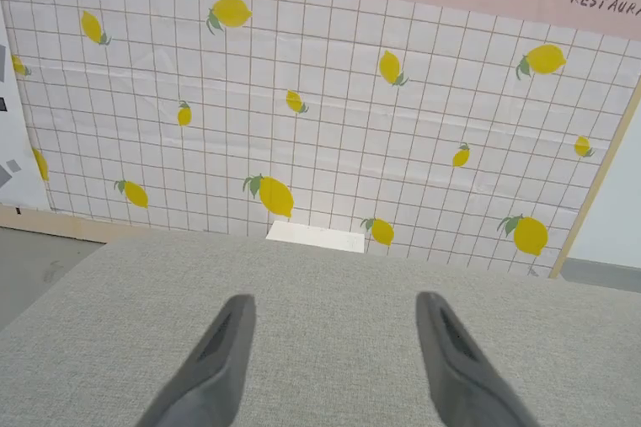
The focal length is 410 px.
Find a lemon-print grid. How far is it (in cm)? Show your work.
Pixel: (359, 160)
Endpoints: (21, 81), (603, 153)
Apparent size = sqrt((603 - 21)**2 + (153 - 81)**2) = 586 px
True size ~ 121.5 cm
Distance = focal length * true size / apparent size = 410 * 121.5 / 586 = 85.0 cm
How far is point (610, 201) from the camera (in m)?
1.03
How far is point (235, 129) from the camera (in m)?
0.86
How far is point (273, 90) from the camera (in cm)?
81.3
